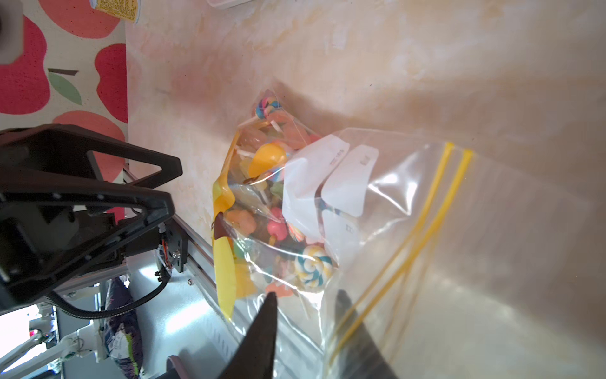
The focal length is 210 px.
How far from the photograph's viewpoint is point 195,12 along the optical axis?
0.280 metres

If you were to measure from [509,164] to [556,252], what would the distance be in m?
0.042

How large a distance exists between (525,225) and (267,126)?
0.154 m

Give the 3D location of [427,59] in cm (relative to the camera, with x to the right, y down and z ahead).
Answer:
(7.2, -7.0, 12.1)

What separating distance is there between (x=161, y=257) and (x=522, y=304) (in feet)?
1.692

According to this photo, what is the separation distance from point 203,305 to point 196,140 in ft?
0.783

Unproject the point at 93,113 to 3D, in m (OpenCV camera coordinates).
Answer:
(-0.519, -0.176, 0.525)

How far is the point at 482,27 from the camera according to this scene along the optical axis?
105 millimetres

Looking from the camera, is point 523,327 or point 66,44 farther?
point 66,44

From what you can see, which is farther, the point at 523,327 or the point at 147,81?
the point at 147,81

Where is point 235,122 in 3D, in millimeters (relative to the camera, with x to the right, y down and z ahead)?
(-76, -71, 242)

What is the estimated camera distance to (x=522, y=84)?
0.099m

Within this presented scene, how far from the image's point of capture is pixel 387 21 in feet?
0.435

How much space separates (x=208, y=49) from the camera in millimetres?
265

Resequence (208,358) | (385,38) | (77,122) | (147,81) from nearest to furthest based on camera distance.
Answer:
(385,38)
(208,358)
(147,81)
(77,122)

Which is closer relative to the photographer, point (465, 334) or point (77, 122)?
point (465, 334)

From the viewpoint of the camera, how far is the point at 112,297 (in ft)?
2.015

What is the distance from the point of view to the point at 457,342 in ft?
0.415

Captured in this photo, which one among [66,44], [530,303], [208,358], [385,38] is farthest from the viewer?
[66,44]

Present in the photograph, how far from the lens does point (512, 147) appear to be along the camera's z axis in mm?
103

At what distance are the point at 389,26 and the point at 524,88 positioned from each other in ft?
0.261

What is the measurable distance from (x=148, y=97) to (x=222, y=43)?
281mm

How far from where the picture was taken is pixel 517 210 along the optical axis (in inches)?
4.11
